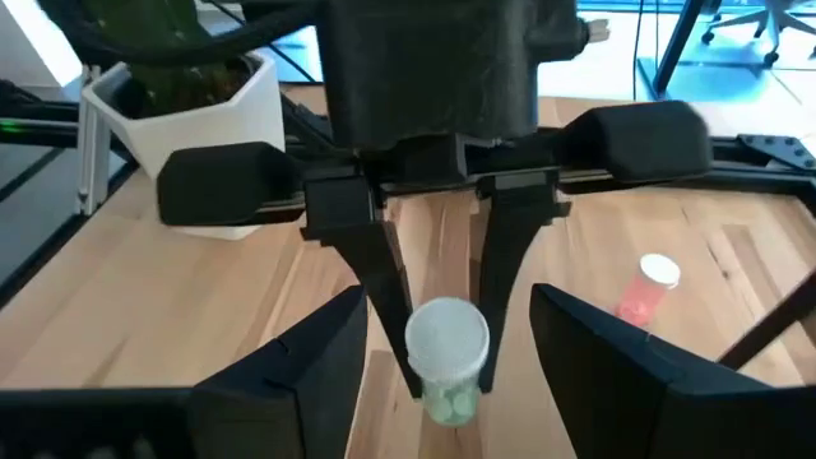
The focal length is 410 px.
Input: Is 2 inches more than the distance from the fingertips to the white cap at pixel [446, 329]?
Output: yes
